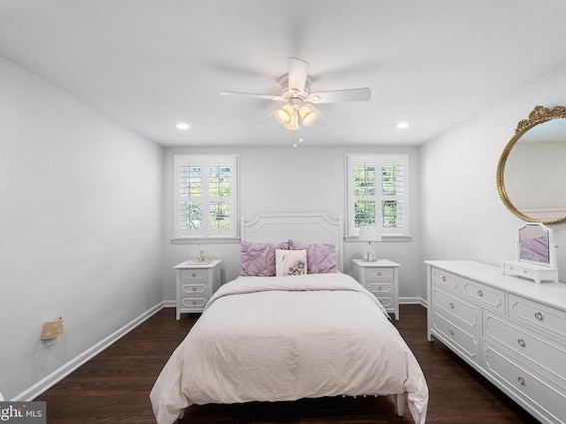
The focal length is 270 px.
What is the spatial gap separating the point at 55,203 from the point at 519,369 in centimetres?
371

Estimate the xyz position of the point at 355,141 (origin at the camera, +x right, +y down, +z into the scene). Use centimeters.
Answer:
(109, -105, 388)

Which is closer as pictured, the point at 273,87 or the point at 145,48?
the point at 145,48

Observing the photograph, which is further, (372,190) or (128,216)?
(372,190)

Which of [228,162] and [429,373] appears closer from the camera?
[429,373]

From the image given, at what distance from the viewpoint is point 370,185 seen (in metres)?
4.14

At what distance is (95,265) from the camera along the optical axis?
278 cm

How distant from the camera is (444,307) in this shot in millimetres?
2544

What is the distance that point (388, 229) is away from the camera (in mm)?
4108

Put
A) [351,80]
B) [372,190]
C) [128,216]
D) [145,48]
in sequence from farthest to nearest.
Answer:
[372,190]
[128,216]
[351,80]
[145,48]

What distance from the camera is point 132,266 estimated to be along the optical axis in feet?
11.2

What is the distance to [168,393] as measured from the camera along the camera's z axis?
1.66 metres

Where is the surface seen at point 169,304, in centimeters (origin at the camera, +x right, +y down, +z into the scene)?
(-173, 142, 417)

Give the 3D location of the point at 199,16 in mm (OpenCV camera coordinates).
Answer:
(-455, -1080, 1485)

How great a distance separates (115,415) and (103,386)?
0.44m

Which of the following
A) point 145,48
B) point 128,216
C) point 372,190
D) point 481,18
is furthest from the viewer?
point 372,190

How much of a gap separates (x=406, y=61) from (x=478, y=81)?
2.59 feet

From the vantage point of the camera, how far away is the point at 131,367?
2.49 m

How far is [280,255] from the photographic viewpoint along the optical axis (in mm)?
3345

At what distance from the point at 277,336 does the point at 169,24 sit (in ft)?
6.62

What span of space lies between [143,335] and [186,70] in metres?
2.90

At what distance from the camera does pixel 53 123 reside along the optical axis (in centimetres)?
231

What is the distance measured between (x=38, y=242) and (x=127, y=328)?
1600mm
